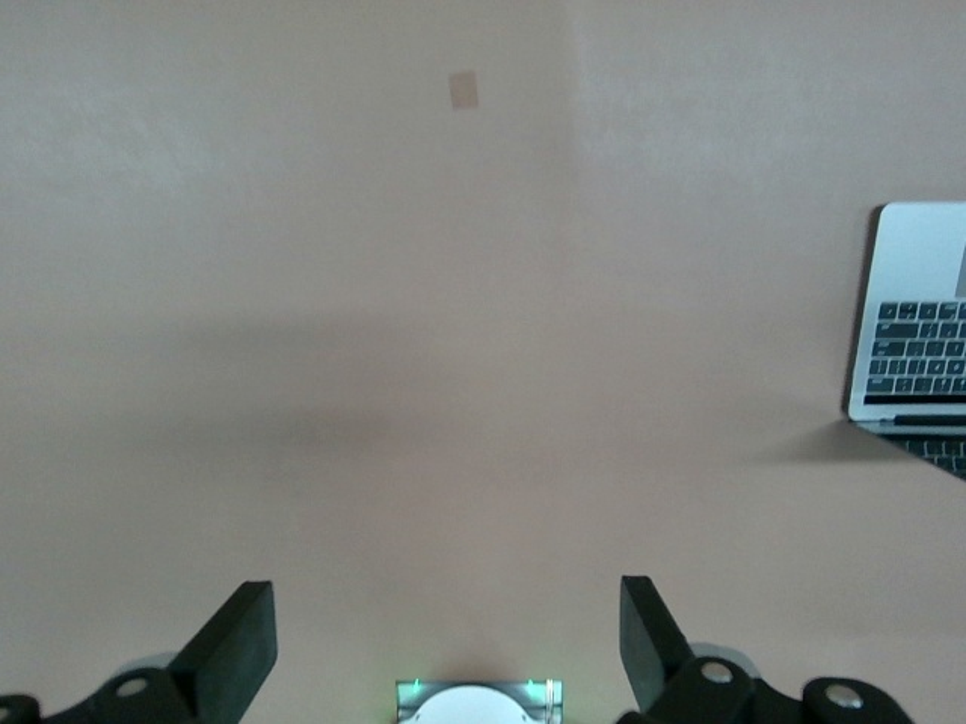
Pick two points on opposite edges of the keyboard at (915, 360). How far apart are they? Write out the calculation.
True size ≈ 10.3 cm
Edges: (915, 302), (915, 403)
Apparent size = 403 − 302 = 101 px
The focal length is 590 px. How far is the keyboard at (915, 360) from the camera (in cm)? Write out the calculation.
Depth = focal length × true size ÷ apparent size = 590 × 10.3 ÷ 101 = 60.2 cm
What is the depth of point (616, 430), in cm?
59.8
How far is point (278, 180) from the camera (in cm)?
53.9
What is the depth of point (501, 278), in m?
0.559
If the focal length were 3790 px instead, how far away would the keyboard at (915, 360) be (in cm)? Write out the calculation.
Depth = focal length × true size ÷ apparent size = 3790 × 10.3 ÷ 101 = 386.5 cm
